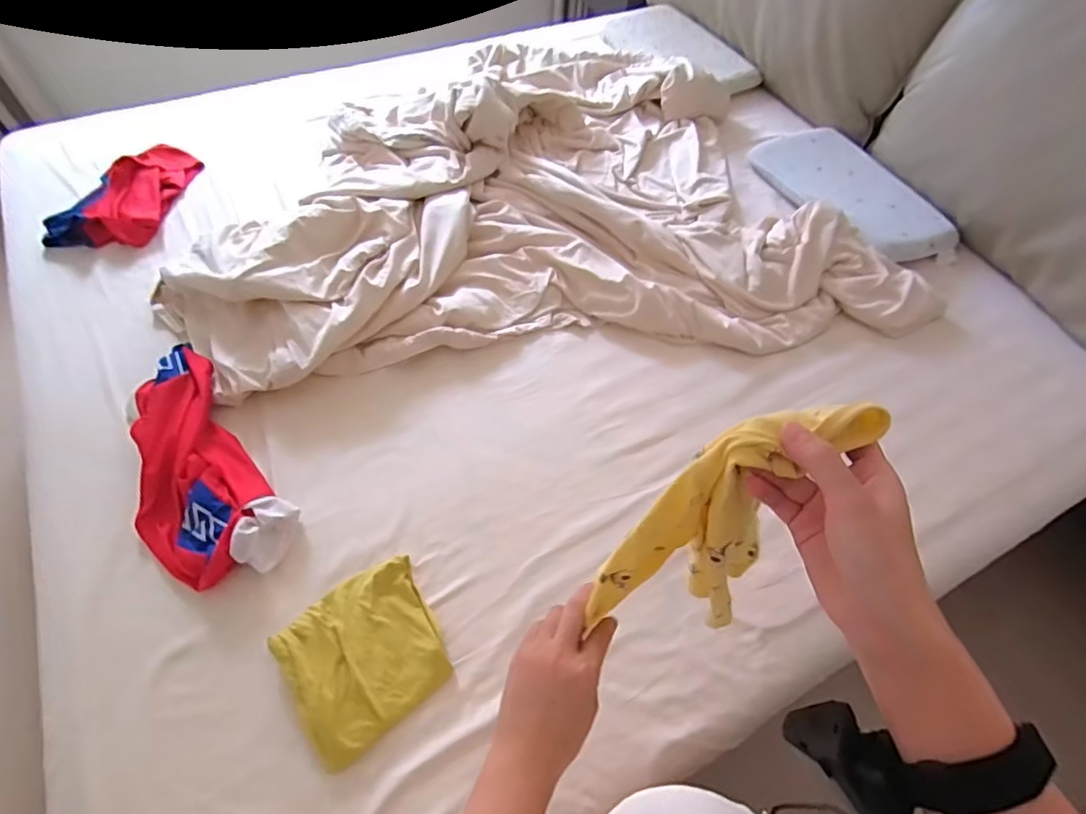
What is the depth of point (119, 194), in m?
1.17
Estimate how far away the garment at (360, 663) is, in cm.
74.7
